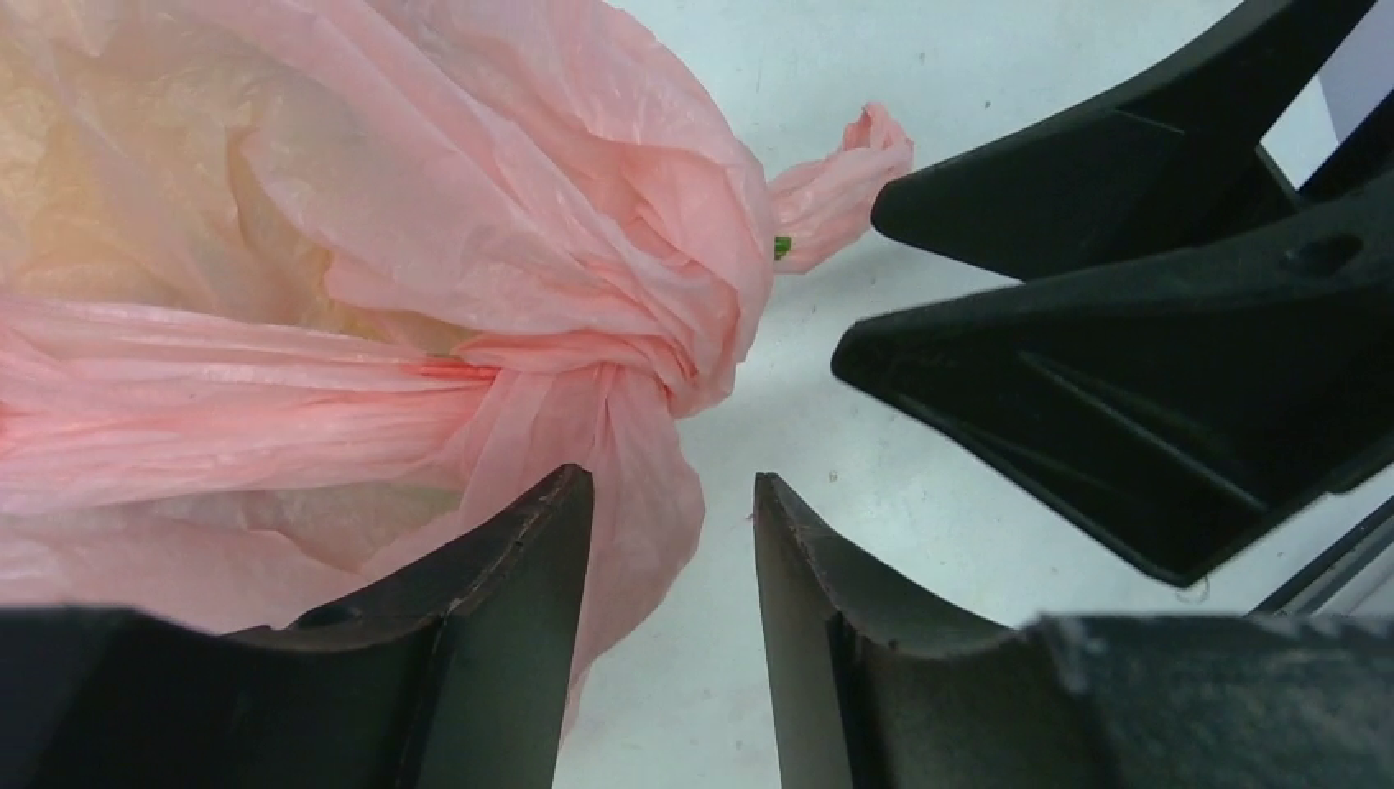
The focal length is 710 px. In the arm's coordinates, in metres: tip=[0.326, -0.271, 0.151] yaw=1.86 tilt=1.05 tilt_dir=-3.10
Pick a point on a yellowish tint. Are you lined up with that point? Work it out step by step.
Yellowish tint: pixel (99, 132)
Spot straight below the gripper: (633, 483)
Offset right in the picture: about -0.121 m
Offset up in the picture: about 0.079 m
Picture right, in the arm's axes = (cos(yaw), sin(yaw)) = (cos(1.86), sin(1.86)) = (-0.285, 0.958)
Picture up, in the arm's axes = (-sin(yaw), cos(yaw)) = (-0.958, -0.285)
Move = offset right * picture right + offset up * picture up = -0.121 * (-0.285, 0.958) + 0.079 * (-0.958, -0.285) = (-0.041, -0.138) m
Target = tip + move = (0.326, -0.271) + (-0.041, -0.138) = (0.285, -0.409) m
Length of the move = sqrt((-0.041)^2 + (-0.138)^2) = 0.144 m
Lined up (within 0.02 m)? 0.144 >= 0.02, so no
